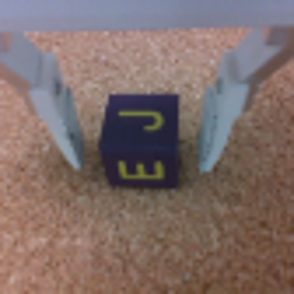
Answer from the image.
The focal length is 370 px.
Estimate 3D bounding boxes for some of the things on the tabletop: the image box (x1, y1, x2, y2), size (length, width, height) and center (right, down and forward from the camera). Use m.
- purple letter cube: [98, 94, 178, 189], [0.035, 0.034, 0.035], [-0.002, -0.002, 0.183] m

